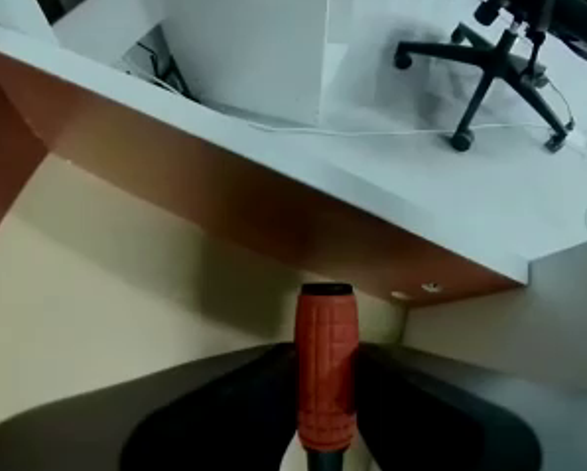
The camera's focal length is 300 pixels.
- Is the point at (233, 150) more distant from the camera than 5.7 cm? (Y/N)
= Y.
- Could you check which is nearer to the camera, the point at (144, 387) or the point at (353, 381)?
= point at (144, 387)
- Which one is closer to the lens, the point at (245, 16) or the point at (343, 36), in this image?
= point at (245, 16)
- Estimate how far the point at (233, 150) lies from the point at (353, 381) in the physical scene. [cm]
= 9.5
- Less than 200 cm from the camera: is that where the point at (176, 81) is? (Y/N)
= Y.
